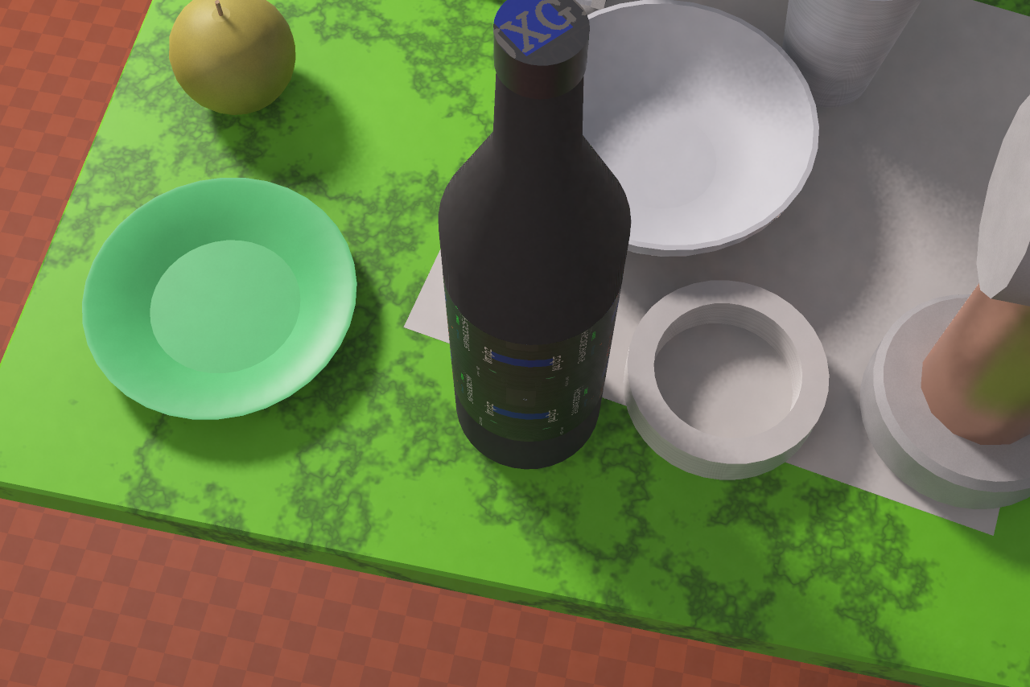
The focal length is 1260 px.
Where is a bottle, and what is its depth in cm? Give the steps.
Pixel: (533, 250)
Edge pixels: (440, 242), (630, 224)
Span in pixels = √((630 − 440)² + (242 − 224)²) = 191 px
Physical span ≈ 7.4 cm
Depth = focal length × physical span / span in pixels = 1260 × 7.4 / 191 = 48.8 cm
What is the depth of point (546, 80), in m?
0.390
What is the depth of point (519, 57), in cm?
38.5
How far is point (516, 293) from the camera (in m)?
0.475
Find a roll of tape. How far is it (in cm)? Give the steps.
Pixel: (749, 316)
Edge pixels: (633, 334), (814, 424)
Span in pixels = √((814 − 633)² + (424 − 334)²) = 202 px
Physical span ≈ 10.2 cm
Depth = focal length × physical span / span in pixels = 1260 × 10.2 / 202 = 63.6 cm
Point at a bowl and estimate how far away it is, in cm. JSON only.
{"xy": [696, 123], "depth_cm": 73.3}
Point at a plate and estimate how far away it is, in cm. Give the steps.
Pixel: (219, 298)
Edge pixels: (83, 298), (355, 298)
Span in pixels = 355 − 83 = 272 px
Physical span ≈ 14.4 cm
Depth = focal length × physical span / span in pixels = 1260 × 14.4 / 272 = 66.7 cm
